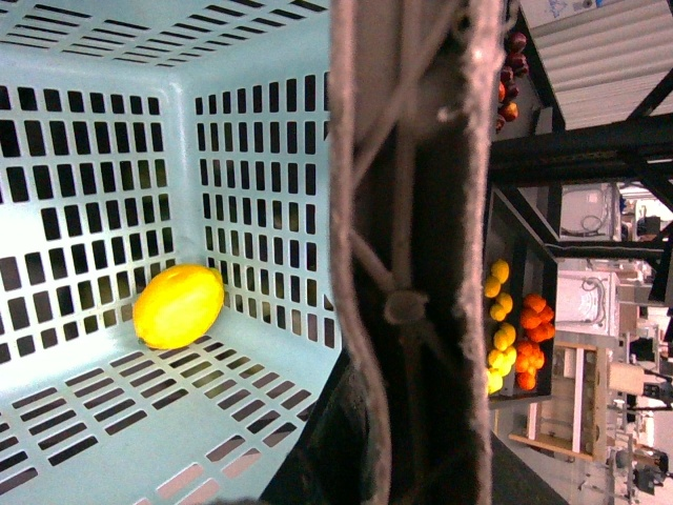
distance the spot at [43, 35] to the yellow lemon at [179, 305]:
7.1 inches.
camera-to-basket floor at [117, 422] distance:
9.9 inches.
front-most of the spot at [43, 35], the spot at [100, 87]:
The spot at [43, 35].
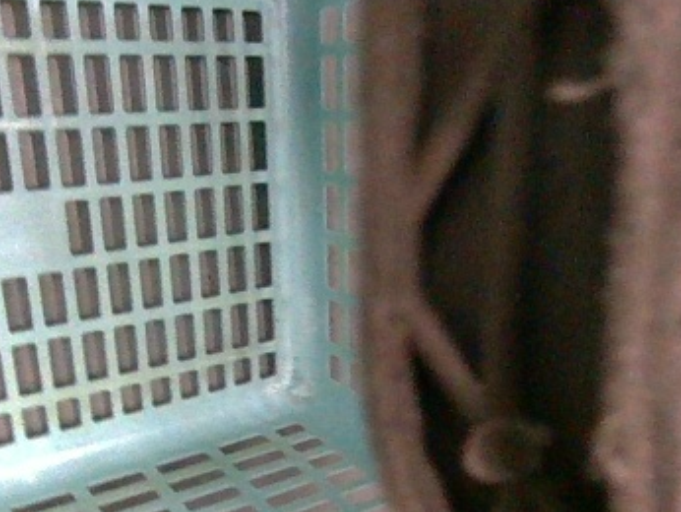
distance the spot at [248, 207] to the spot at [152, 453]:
4.7 inches.
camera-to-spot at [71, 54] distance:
12.4 inches.
